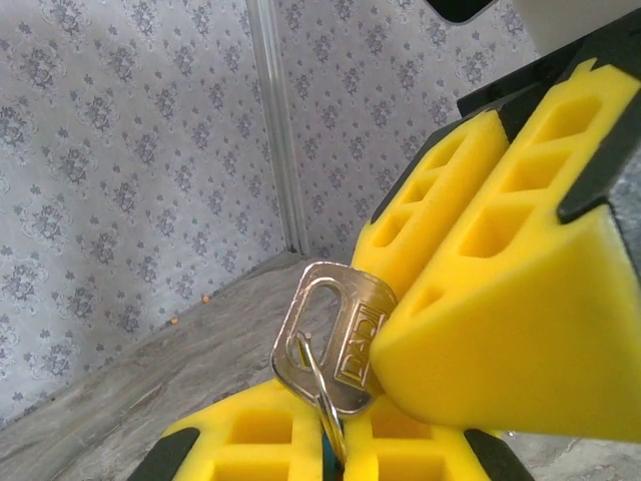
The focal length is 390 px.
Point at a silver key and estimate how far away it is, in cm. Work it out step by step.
Location: (368, 301)
Endpoints: (312, 403), (361, 271)
Apparent size = sqrt((361 - 312)^2 + (403 - 271)^2) = 141 px
Physical size: about 2.5 cm
Depth = focal length * physical size / apparent size = 390 * 2.5 / 141 = 6.9 cm
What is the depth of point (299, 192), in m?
0.936
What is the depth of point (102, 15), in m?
0.569
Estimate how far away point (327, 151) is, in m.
0.852
